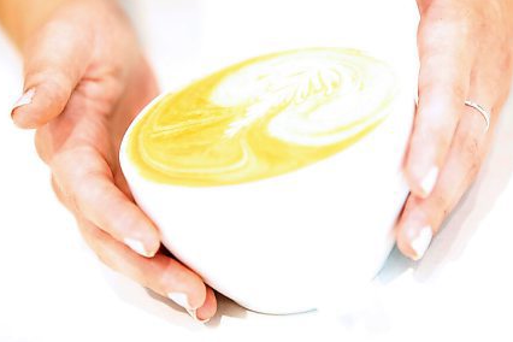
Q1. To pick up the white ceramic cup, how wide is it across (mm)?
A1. 99 millimetres

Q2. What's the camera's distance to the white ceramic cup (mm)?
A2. 424 millimetres

